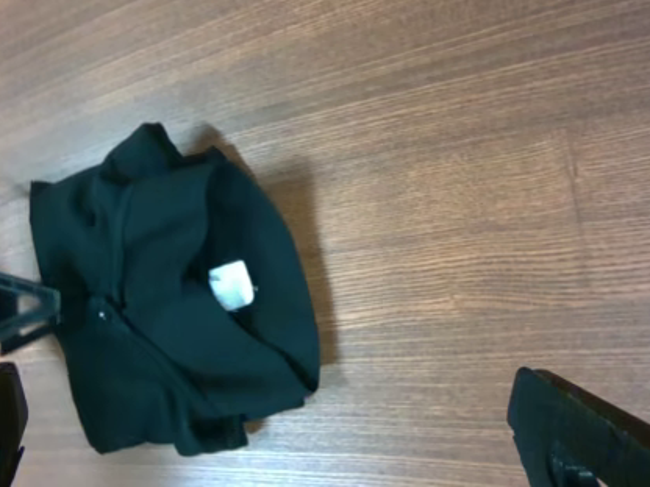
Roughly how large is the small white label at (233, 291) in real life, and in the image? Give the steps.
Physical size ≈ 3.1 cm
Edges: (224, 266), (240, 308)
Apparent size = √((240 - 224)² + (308 - 266)²) = 45 px
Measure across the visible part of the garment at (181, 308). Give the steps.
Physical size ≈ 22.9 cm
Edges: (136, 132), (217, 449)
Apparent size = √((217 - 136)² + (449 - 132)²) = 327 px
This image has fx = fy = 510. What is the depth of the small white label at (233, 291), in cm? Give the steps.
Depth = focal length × physical size / apparent size = 510 × 3.1 / 45 = 35.1 cm
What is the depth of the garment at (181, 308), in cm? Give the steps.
Depth = focal length × physical size / apparent size = 510 × 22.9 / 327 = 35.7 cm
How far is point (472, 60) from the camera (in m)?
0.316
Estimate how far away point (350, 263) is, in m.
0.343
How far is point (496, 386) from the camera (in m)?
0.304
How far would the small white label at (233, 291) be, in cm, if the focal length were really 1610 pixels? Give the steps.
Depth = focal length × physical size / apparent size = 1610 × 3.1 / 45 = 110.9 cm
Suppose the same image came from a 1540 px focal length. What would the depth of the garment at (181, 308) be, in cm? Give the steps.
Depth = focal length × physical size / apparent size = 1540 × 22.9 / 327 = 107.8 cm
